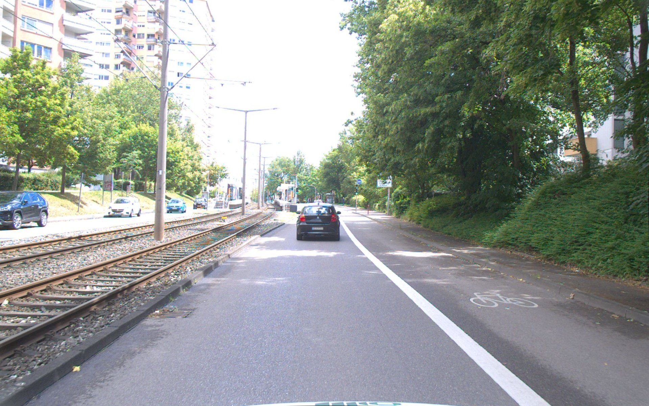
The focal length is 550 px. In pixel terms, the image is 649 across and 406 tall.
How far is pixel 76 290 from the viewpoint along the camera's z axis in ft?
31.1

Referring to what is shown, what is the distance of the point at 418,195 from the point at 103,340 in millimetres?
32900

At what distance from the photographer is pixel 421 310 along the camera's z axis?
7856 mm

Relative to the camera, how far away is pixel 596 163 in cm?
1542

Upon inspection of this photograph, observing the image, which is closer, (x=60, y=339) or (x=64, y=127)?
(x=60, y=339)

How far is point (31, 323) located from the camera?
7.13 meters

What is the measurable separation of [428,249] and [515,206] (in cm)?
489

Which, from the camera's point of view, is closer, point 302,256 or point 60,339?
point 60,339

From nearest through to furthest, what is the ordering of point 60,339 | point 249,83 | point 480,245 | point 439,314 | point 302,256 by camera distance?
point 60,339, point 439,314, point 302,256, point 480,245, point 249,83

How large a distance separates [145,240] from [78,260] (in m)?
6.41

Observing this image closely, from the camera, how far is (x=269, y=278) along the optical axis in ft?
35.7

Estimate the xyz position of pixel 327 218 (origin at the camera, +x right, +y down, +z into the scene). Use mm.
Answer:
(-103, 669, 20305)

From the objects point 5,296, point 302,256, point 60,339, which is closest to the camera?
point 60,339

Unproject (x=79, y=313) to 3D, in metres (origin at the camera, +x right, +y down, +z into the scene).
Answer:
(-3.30, 1.44, 7.21)

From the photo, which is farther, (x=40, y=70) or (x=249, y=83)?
(x=40, y=70)

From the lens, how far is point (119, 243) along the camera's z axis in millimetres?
18444

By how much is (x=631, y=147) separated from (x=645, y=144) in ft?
5.49

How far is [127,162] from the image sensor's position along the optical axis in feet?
246

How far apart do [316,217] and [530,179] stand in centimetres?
861

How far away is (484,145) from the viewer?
973 inches

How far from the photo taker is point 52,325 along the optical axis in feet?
20.9

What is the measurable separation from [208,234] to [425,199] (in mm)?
18113

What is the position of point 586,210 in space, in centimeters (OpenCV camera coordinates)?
(619, 24, 1313)
